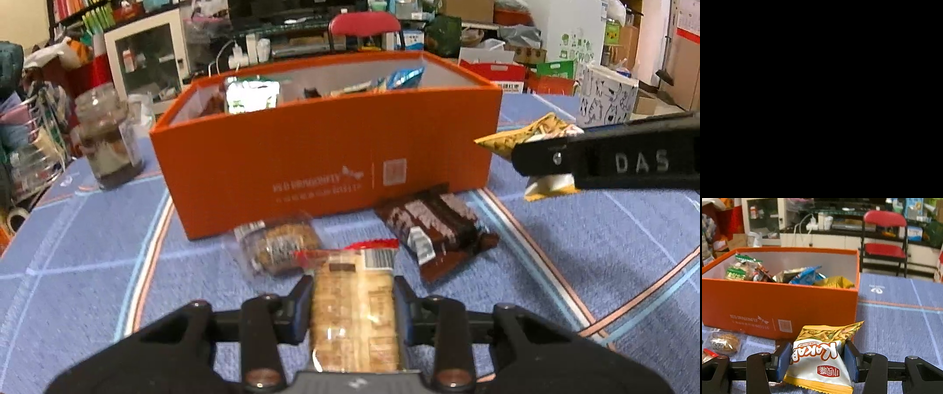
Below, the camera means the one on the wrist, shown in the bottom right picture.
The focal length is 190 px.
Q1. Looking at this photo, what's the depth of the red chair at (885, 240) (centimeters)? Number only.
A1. 139.9

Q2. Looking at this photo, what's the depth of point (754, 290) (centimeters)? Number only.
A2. 25.4

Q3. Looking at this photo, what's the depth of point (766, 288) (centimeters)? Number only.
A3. 24.8

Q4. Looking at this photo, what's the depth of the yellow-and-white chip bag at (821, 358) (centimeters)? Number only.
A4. 12.0

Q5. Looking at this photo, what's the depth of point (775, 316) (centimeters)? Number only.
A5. 27.1

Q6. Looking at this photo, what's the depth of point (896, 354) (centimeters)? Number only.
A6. 27.1

